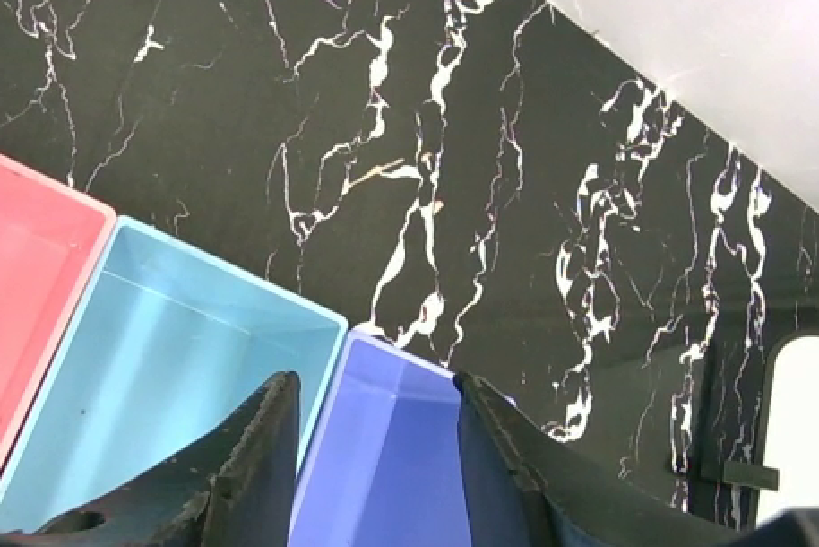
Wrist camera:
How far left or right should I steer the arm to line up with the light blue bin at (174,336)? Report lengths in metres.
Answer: 0.074 m to the left.
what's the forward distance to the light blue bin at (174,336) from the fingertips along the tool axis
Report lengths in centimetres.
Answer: 7.3 cm or so.
